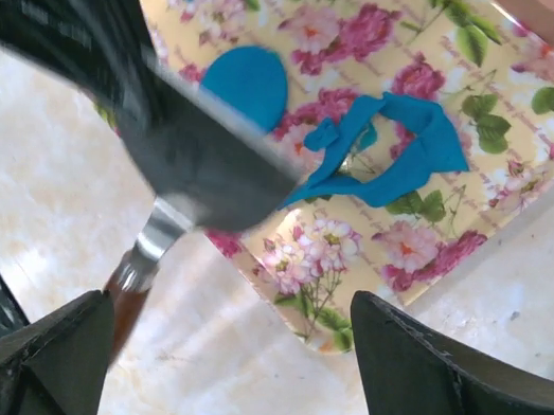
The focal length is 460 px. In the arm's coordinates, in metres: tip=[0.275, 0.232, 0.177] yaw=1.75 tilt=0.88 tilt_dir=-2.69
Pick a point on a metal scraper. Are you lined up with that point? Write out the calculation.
Metal scraper: pixel (220, 179)
Spot straight below the gripper: (309, 259)
Error right in the picture ≈ -0.013 m
Error up in the picture ≈ 0.042 m
Picture right, in the arm's axes = (cos(yaw), sin(yaw)) = (cos(1.75), sin(1.75)) = (-0.178, 0.984)
Picture up, in the arm's axes = (-sin(yaw), cos(yaw)) = (-0.984, -0.178)
Move = error right × picture right + error up × picture up = -0.013 × (-0.178, 0.984) + 0.042 × (-0.984, -0.178) = (-0.039, -0.020) m
Goal = tip + move = (0.275, 0.232) + (-0.039, -0.020) = (0.236, 0.212) m
Distance to move = √((-0.039)² + (-0.020)²) = 0.044 m
Lined up (within 0.02 m)? 0.044 ≥ 0.02, so no
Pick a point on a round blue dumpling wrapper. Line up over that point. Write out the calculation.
Round blue dumpling wrapper: pixel (246, 79)
Spot straight below the gripper: (309, 259)
Error right in the picture ≈ -0.040 m
Error up in the picture ≈ 0.119 m
Picture right, in the arm's axes = (cos(yaw), sin(yaw)) = (cos(1.75), sin(1.75)) = (-0.178, 0.984)
Picture up, in the arm's axes = (-sin(yaw), cos(yaw)) = (-0.984, -0.178)
Move = error right × picture right + error up × picture up = -0.040 × (-0.178, 0.984) + 0.119 × (-0.984, -0.178) = (-0.110, -0.061) m
Goal = tip + move = (0.275, 0.232) + (-0.110, -0.061) = (0.165, 0.171) m
Distance to move = √((-0.110)² + (-0.061)²) = 0.126 m
Lined up already (within 0.02 m)? 0.126 ≥ 0.02, so no
